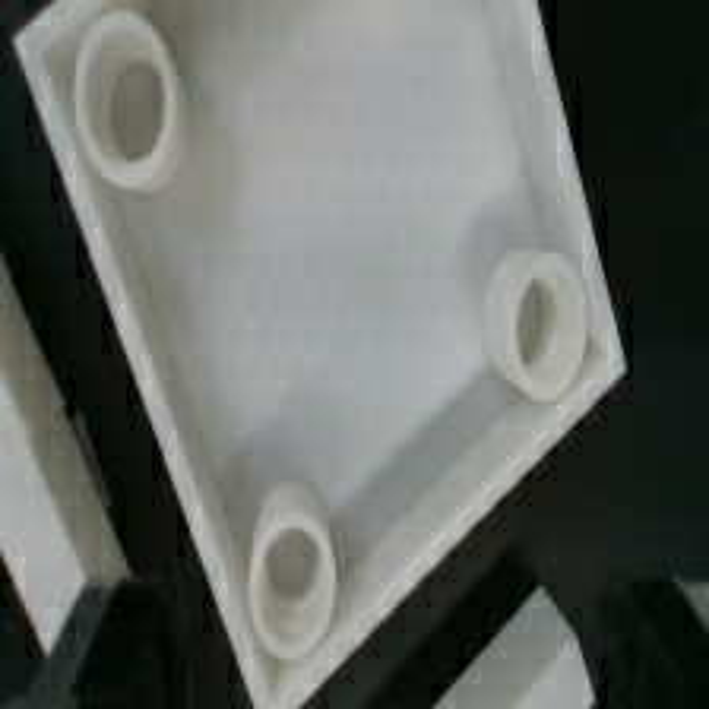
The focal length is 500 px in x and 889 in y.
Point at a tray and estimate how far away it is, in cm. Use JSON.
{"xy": [318, 318], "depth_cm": 21.1}
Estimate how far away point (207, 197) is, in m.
0.200
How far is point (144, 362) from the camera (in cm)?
17.7
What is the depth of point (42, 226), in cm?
19.3
